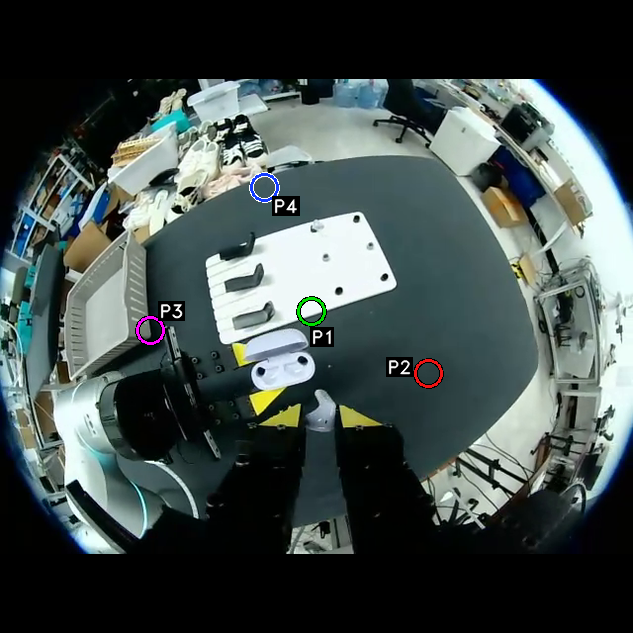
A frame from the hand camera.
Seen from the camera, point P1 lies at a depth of 12.4 in.
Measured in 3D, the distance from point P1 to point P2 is 8.7 in.
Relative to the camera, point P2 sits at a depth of 12.5 in.
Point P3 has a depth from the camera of 12.1 in.
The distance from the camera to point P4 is 14.0 in.
